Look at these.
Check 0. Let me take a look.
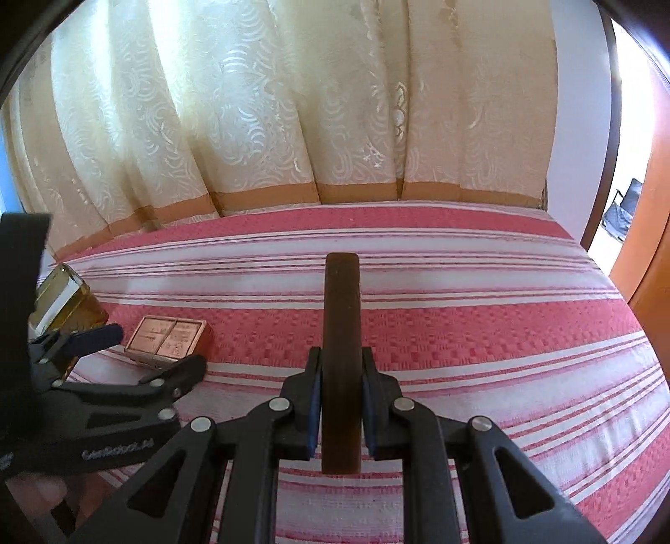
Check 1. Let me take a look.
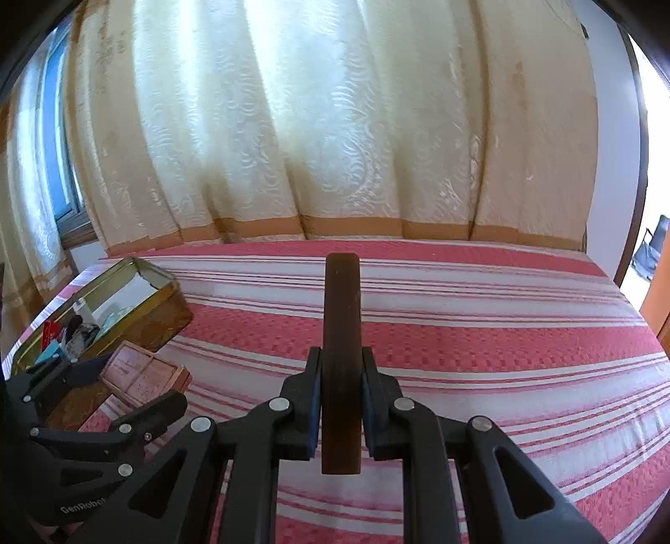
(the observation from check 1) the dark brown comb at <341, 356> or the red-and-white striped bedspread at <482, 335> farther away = red-and-white striped bedspread
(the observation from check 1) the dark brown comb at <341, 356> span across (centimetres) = 1.6
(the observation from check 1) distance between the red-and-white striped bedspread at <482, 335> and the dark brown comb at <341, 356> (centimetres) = 16.2
